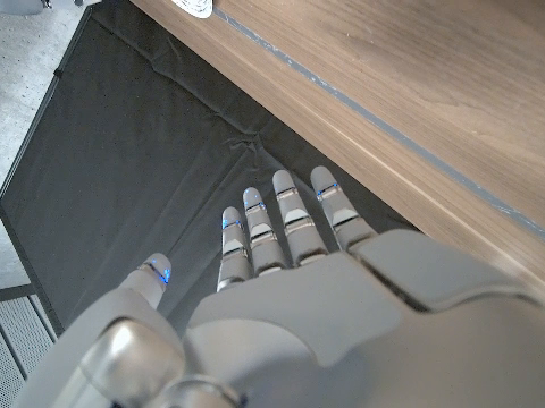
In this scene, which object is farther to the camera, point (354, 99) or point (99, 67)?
point (99, 67)

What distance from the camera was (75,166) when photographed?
0.74 m

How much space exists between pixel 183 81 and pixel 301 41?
1.627 ft

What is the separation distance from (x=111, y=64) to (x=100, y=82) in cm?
6.6

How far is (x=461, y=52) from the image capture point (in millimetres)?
175

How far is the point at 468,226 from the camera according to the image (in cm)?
37.1

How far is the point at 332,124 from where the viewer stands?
0.40m

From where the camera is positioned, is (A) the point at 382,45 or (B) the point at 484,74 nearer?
(B) the point at 484,74

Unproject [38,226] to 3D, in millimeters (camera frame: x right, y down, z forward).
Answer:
(-822, 71, 760)

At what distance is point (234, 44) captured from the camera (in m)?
0.41

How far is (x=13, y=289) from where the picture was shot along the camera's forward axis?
1.26 metres

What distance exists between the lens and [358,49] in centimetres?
23.1

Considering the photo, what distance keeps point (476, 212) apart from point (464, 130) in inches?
5.45

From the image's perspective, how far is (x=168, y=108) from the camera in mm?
668

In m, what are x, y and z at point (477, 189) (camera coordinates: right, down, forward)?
(0.197, -0.012, 0.288)

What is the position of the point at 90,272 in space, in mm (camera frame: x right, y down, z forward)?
(-549, 191, 676)

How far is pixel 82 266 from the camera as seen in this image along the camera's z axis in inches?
27.02

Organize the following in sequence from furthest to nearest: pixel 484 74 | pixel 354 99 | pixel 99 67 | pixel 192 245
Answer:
1. pixel 99 67
2. pixel 192 245
3. pixel 354 99
4. pixel 484 74

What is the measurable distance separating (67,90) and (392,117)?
1.02 metres

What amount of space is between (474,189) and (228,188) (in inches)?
17.06

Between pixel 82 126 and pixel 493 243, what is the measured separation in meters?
1.02

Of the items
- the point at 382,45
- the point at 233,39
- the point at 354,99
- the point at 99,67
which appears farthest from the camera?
the point at 99,67

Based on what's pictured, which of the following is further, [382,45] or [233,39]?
[233,39]
